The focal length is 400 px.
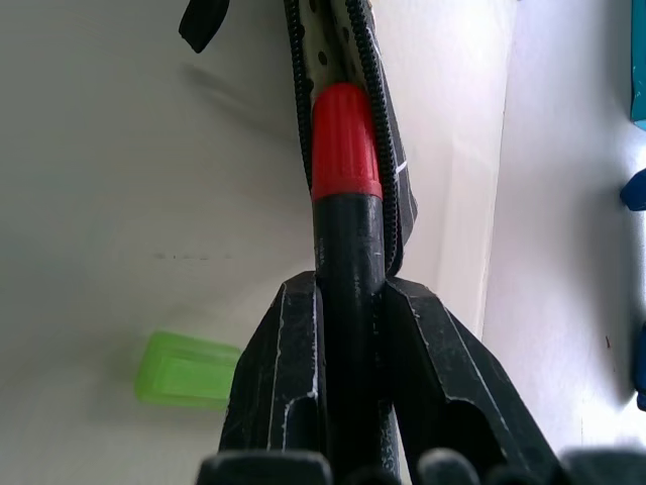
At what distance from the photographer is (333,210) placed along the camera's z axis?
93 millimetres

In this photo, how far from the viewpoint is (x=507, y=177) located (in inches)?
11.68

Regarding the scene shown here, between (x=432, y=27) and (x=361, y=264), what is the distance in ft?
0.74

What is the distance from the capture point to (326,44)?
109 millimetres

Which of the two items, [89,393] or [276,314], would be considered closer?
[276,314]

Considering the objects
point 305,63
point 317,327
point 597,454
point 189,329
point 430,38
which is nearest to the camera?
point 597,454

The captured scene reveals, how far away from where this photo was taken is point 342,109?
10.1 centimetres

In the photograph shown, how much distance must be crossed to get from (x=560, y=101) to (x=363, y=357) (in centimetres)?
35.9

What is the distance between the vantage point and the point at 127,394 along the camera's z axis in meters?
0.14

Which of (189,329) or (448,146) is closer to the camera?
(189,329)

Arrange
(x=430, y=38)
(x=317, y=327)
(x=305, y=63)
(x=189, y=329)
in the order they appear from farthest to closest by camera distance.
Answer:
(x=430, y=38)
(x=189, y=329)
(x=305, y=63)
(x=317, y=327)

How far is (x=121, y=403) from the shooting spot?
0.446ft

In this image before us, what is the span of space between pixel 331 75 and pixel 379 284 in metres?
0.06

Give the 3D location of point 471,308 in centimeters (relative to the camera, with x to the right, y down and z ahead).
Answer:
(10.2, 4.4, 26.3)

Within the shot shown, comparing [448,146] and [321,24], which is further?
[448,146]

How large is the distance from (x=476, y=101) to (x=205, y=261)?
226 mm

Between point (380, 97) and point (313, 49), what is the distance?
0.081 ft

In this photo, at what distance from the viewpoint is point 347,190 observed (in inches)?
3.70

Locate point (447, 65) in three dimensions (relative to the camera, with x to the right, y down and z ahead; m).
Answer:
(0.086, -0.118, 0.261)

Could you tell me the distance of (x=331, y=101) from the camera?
0.10 meters

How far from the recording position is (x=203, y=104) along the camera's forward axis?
0.16 meters

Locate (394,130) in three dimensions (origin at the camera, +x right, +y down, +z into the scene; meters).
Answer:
(0.020, -0.030, 0.105)

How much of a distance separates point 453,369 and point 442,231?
20.0cm
